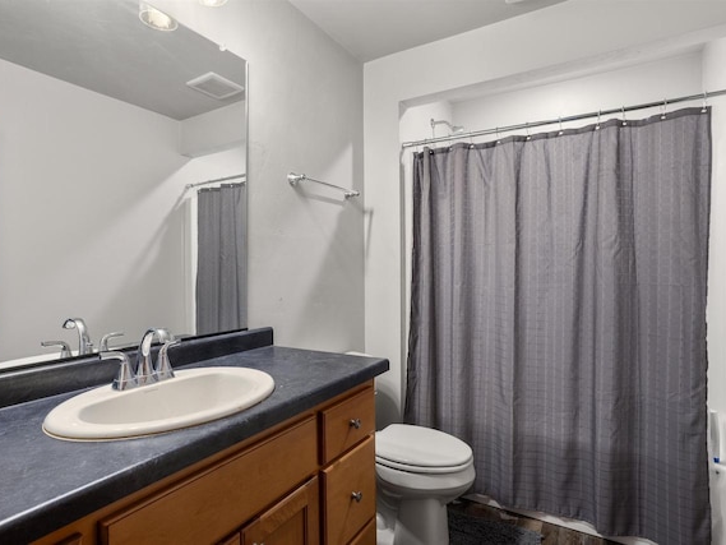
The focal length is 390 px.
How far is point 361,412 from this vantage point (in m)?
1.23

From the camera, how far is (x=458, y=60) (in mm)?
2047

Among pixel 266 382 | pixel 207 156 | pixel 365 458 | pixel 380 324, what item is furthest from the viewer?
pixel 380 324

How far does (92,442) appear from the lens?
727 mm

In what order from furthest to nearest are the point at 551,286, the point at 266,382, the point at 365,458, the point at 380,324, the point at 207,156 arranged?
the point at 380,324
the point at 551,286
the point at 207,156
the point at 365,458
the point at 266,382

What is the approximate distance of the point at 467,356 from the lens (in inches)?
80.8

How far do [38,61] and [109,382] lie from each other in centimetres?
88

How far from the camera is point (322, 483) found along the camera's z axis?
1.06 m

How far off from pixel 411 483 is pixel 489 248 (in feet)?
3.76

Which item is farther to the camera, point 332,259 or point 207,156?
point 332,259

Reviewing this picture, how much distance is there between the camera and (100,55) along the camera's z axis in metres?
1.19

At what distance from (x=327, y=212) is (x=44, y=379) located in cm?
133

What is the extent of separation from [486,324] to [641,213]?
841 mm

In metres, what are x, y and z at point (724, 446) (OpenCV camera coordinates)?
(1.54, 0.74, 1.63)

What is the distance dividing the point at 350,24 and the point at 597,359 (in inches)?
78.4

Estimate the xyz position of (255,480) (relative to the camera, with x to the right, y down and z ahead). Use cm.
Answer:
(-23, 45, 86)

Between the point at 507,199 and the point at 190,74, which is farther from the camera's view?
the point at 507,199

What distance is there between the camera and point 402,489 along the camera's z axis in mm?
1549

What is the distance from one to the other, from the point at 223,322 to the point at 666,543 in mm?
2023

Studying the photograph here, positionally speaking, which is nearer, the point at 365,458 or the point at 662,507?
the point at 365,458

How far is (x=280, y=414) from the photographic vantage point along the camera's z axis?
892mm

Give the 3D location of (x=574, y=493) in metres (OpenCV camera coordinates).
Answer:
(0.99, 1.03, 1.81)

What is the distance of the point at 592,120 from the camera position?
2.55m
